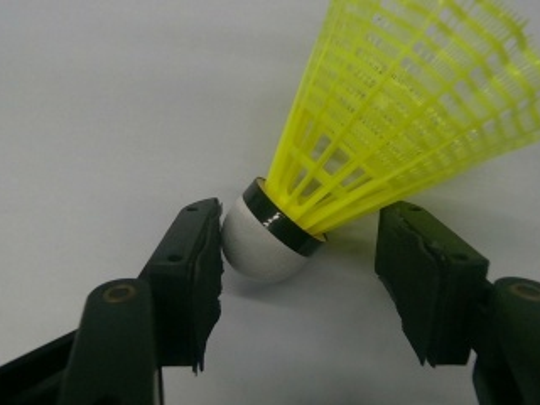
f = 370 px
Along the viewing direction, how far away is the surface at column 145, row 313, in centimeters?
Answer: Maybe 5.7 cm.
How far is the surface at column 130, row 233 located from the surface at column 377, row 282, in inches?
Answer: approx 3.2 in
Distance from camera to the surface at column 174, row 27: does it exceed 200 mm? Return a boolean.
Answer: False
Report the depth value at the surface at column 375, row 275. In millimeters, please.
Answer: That's 114 mm.
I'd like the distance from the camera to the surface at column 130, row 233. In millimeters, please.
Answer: I'd say 124 mm.
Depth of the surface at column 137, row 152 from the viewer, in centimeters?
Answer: Its depth is about 12.9 cm.
